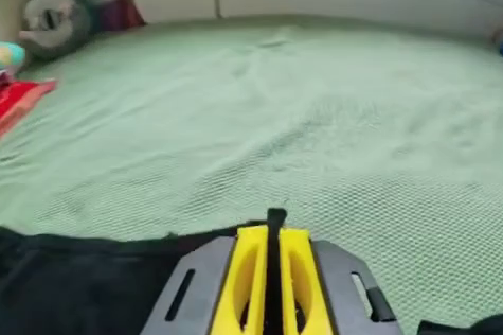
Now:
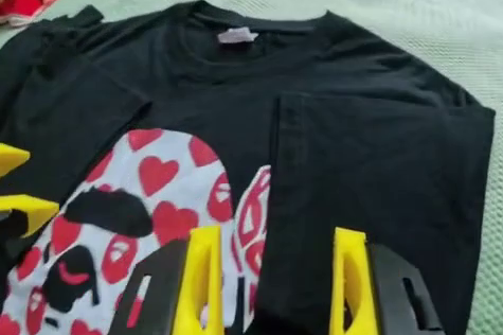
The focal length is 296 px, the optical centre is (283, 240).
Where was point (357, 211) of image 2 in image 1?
out of view
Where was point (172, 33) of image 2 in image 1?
[34, 303]
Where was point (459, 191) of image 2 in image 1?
out of view
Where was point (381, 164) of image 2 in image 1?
out of view
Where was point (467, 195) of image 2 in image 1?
out of view
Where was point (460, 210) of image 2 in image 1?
out of view
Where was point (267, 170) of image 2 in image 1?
out of view
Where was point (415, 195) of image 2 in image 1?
out of view
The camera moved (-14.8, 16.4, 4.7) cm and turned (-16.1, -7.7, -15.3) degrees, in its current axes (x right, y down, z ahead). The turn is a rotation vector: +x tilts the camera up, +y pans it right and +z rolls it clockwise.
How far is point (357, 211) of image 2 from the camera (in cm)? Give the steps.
Same point in image 1: out of view, so can't triangulate
Depth ≈ 22.2 cm
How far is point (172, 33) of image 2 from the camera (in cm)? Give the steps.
Same point in image 1: (34, 303)
Lens distortion: too large to triangulate
Depth ≈ 30.4 cm
